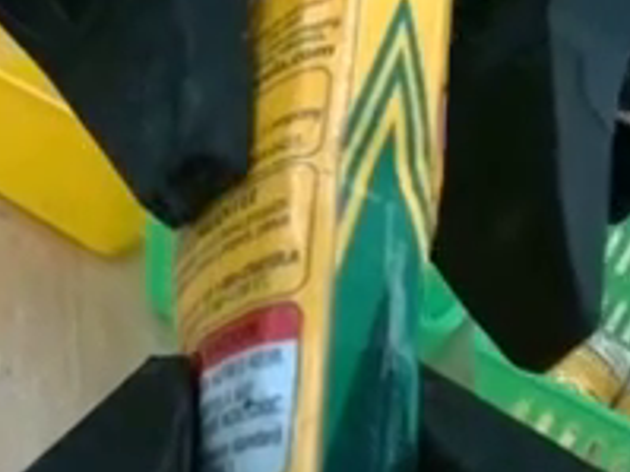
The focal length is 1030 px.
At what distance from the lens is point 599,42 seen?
0.491ft

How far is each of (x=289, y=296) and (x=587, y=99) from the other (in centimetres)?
7.1

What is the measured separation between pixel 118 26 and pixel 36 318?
0.792ft

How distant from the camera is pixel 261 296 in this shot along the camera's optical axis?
0.287 ft

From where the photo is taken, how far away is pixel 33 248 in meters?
0.37

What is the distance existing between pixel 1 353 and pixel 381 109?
247 millimetres

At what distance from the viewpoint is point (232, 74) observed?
100 mm

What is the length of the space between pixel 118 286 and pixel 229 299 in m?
0.28

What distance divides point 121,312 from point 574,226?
0.823 ft

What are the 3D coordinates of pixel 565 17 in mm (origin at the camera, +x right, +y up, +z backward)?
(34, 30, -147)

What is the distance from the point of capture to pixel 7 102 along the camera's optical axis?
360 mm

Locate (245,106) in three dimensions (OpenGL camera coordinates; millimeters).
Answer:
(-7, 12, -98)

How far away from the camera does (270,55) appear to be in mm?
102

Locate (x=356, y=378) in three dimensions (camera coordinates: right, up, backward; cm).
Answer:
(0.3, -1.2, -8.8)

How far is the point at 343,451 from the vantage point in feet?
0.28

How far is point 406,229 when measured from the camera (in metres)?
0.09

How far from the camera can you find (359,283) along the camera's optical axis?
0.09 m

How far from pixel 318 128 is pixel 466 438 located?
0.096ft
